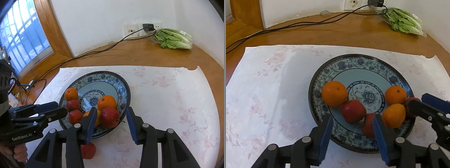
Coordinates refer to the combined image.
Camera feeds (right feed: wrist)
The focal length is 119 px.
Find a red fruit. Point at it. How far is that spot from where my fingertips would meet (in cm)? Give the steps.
Where the fingertips would meet: at (351, 117), depth ≈ 13.1 cm
Red fruit: at (353, 111), depth ≈ 14.3 cm
Forward = object depth − fingertip depth = 14.3 − 13.1 = 1.2 cm
Right of the fingertips ≈ 0.2 cm
Down from the fingertips ≈ -0.5 cm
Straight-line distance = √(forward² + right² + down²) = √(1.2² + 0.2² + (-0.5)²) = 1.3 cm
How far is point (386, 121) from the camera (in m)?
0.151
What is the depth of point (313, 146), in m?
0.072
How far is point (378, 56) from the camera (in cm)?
27.5
